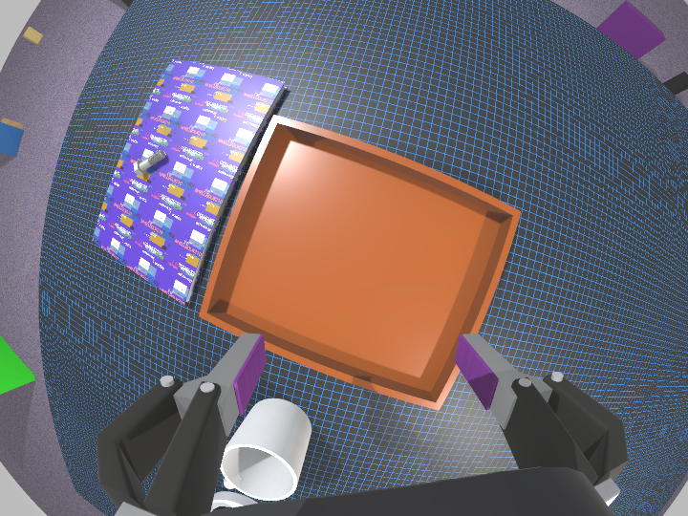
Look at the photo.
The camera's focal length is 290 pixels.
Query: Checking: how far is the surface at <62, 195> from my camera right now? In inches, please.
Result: around 10.8 in
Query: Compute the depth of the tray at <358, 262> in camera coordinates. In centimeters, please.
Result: around 25.4 cm
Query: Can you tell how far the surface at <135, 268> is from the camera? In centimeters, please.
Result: around 25.8 cm
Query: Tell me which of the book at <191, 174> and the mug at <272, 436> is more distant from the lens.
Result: the book
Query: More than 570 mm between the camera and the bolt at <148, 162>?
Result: nope
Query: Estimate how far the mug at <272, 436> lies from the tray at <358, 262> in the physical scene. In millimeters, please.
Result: around 167 mm
